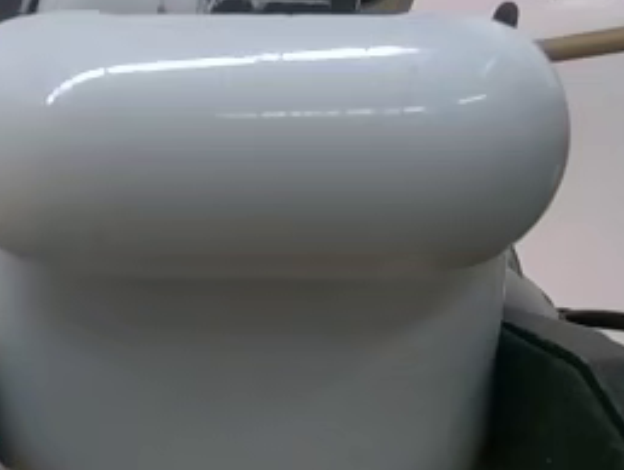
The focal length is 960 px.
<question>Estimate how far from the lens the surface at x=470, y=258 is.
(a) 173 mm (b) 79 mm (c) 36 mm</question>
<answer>b</answer>
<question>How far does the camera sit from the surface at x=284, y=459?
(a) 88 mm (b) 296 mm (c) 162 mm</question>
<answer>a</answer>
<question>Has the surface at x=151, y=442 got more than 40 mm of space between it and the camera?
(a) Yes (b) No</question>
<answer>a</answer>
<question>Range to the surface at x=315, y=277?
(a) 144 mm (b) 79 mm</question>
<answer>b</answer>
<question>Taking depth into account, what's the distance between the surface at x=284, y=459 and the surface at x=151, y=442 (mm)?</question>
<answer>12 mm</answer>
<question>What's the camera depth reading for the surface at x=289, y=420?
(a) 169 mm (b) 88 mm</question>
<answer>b</answer>
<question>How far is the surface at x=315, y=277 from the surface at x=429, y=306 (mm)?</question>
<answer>12 mm</answer>
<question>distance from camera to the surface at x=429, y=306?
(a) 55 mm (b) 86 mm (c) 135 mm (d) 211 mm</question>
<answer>b</answer>
